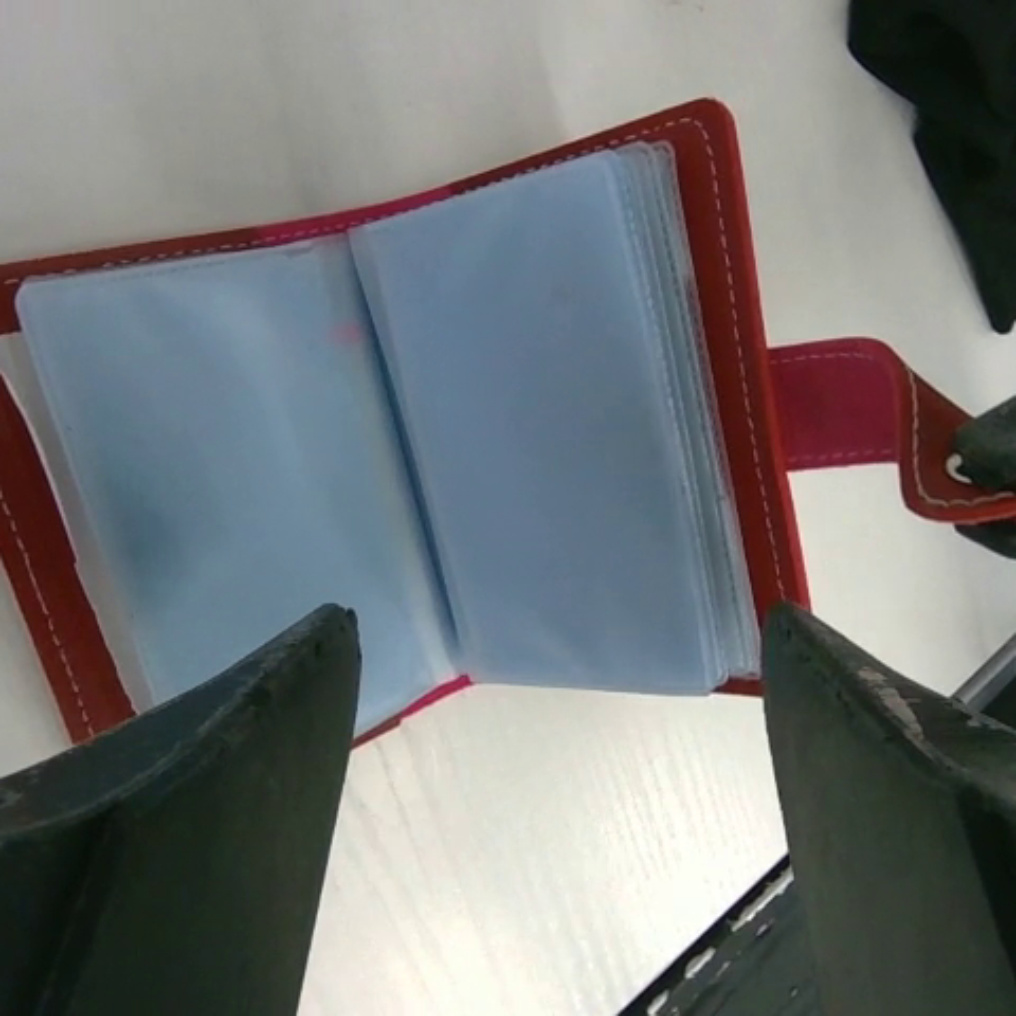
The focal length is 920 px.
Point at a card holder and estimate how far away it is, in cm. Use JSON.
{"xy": [365, 454], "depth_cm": 18.1}
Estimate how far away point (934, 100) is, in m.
0.278
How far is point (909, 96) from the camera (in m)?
0.277
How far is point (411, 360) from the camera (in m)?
0.174
